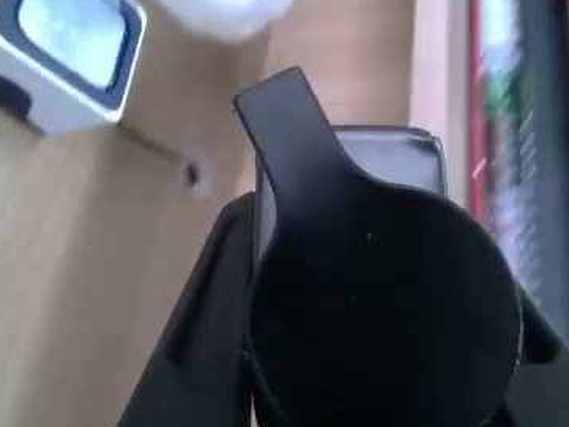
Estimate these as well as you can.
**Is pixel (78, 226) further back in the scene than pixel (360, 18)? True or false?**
False.

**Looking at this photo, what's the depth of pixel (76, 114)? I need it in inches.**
13.7 inches.

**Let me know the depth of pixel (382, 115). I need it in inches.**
23.8 inches.

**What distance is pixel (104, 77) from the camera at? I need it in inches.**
13.5 inches.

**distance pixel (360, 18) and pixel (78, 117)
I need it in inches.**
17.9 inches.

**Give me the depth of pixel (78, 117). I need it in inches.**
13.8 inches.

